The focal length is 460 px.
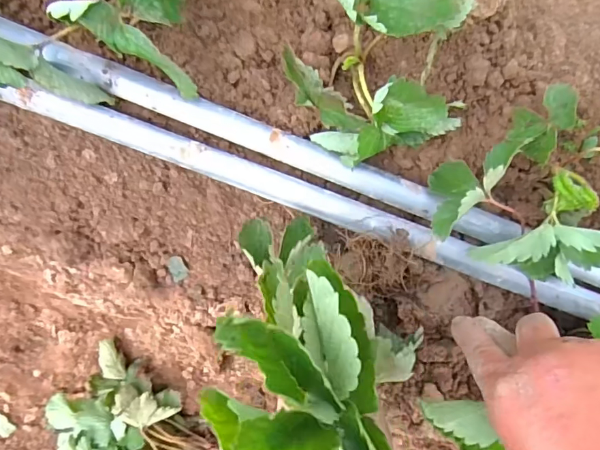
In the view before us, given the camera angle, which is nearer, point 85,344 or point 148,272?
point 148,272

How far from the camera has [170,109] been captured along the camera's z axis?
0.343m

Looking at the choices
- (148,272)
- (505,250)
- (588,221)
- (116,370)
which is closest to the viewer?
(505,250)

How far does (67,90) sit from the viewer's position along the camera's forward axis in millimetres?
328

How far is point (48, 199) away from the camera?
0.383 m

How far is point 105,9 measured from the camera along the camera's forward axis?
28.5 centimetres

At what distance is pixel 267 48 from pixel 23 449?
2.097 feet

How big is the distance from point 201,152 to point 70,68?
108mm

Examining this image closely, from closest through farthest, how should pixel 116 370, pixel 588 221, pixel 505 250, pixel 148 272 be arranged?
1. pixel 505 250
2. pixel 588 221
3. pixel 148 272
4. pixel 116 370

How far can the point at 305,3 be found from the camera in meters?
0.345

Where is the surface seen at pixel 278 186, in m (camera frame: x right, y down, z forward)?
(-0.014, -0.028, 0.336)

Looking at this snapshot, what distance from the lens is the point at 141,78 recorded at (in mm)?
348

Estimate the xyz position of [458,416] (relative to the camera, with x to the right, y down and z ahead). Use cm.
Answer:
(10.2, 12.2, 28.8)

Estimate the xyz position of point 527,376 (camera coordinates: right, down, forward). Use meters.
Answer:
(0.109, 0.072, 0.211)

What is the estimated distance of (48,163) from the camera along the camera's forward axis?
37.9cm

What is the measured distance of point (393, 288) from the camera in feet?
1.076

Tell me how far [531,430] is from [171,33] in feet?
1.155

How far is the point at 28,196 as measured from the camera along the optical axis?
0.386 metres

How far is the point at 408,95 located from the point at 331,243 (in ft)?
0.414

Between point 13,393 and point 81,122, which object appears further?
point 13,393

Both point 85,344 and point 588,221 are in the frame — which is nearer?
point 588,221

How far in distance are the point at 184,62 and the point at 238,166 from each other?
94 millimetres

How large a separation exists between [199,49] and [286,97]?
0.074m
